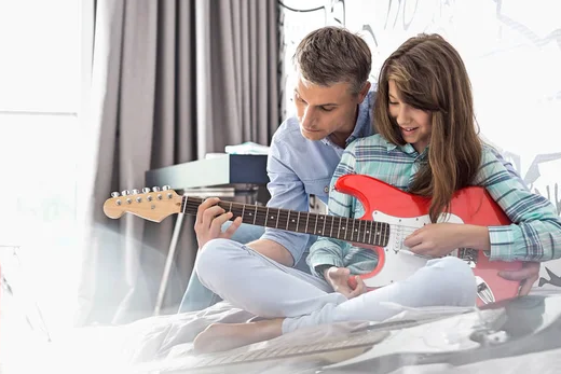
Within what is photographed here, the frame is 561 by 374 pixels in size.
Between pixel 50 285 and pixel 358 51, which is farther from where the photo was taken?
pixel 50 285

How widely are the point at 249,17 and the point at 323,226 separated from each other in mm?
1741

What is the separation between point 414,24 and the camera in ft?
6.38

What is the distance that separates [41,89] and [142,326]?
176 cm

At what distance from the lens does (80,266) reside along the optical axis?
8.38 feet

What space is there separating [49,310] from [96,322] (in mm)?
268

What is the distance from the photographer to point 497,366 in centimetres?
60

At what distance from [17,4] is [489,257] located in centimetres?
213

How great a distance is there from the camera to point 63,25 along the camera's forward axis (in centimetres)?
275

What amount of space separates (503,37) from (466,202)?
55cm

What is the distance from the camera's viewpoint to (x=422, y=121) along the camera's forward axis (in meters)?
1.27

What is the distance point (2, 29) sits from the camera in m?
2.67

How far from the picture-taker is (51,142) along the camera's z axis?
2725 millimetres

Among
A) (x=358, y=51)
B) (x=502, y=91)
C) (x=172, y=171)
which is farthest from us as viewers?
(x=172, y=171)

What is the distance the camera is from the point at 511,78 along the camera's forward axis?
1.61 meters

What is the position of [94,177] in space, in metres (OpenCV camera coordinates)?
(-0.65, -0.03, 2.56)

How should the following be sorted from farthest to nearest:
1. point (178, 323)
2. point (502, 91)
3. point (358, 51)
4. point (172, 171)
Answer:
point (172, 171)
point (502, 91)
point (358, 51)
point (178, 323)

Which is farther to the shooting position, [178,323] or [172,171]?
[172,171]

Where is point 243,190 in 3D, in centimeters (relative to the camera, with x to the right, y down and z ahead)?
(-12, 1, 245)

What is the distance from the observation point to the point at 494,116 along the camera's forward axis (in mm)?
1660

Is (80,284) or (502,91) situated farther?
(80,284)

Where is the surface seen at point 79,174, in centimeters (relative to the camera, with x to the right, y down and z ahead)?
(-73, -5, 267)

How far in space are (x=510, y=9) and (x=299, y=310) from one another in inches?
37.7
